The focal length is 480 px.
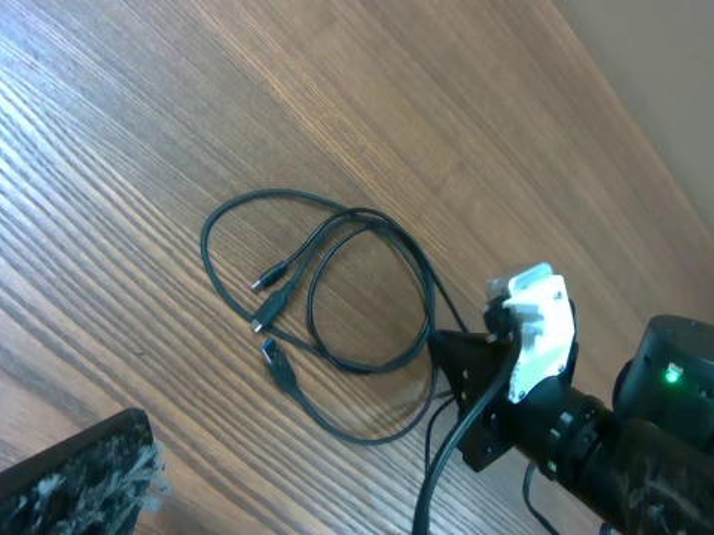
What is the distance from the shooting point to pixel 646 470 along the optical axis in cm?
8.2

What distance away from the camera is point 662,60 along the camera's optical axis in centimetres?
54.9

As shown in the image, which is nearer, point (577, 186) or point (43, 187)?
point (43, 187)

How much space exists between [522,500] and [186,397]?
1.024 feet

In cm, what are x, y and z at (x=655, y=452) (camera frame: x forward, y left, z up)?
(7.9, -5.1, -3.2)

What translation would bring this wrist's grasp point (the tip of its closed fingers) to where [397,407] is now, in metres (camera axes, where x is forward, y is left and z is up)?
(0.286, -0.027, -0.077)

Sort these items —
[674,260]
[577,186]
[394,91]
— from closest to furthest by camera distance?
[394,91] → [577,186] → [674,260]

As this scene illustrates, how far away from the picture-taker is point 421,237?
41.6 cm

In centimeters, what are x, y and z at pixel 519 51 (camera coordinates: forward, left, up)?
(51.6, -17.9, 23.8)

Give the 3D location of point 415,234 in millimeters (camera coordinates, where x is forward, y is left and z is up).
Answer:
(413, -51, 29)

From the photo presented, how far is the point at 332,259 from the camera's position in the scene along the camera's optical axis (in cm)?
37.2

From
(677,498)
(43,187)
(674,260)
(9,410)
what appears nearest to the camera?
(677,498)

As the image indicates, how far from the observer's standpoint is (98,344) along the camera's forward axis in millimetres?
293

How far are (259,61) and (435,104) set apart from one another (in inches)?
6.50

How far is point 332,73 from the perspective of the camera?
0.397m

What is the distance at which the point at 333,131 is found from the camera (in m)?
0.390

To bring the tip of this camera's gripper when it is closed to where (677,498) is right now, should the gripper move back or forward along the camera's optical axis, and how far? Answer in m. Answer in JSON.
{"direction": "back", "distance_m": 0.022}

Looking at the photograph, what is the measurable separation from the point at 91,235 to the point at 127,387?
0.093 m

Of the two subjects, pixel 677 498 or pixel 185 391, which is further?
pixel 185 391

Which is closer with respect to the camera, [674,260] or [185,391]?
[185,391]

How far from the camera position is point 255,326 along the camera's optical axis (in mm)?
336

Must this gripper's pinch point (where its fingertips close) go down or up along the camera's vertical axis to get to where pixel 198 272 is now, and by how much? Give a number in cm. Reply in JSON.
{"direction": "up", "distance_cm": 3.0}

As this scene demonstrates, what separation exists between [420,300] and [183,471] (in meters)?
0.214

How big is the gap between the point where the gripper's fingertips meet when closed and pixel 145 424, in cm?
4.7

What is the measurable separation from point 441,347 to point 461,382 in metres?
0.034

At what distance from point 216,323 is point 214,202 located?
82mm

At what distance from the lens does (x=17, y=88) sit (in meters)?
0.292
